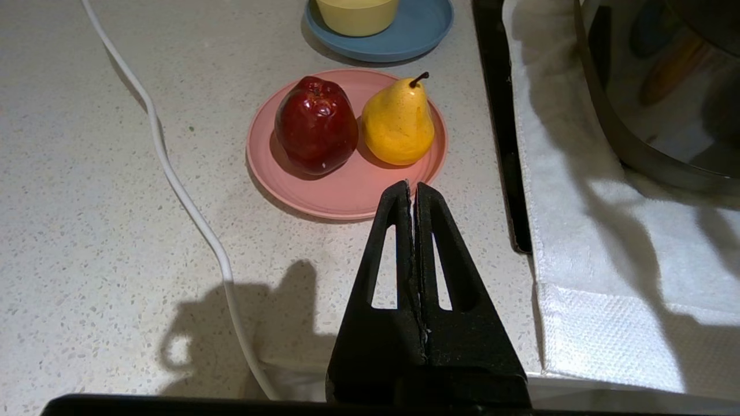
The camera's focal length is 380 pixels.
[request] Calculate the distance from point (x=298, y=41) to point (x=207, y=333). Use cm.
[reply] 38
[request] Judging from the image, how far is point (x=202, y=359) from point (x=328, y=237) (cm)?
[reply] 14
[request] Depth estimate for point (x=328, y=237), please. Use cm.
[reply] 34
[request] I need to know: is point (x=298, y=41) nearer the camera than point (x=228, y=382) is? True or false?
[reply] false
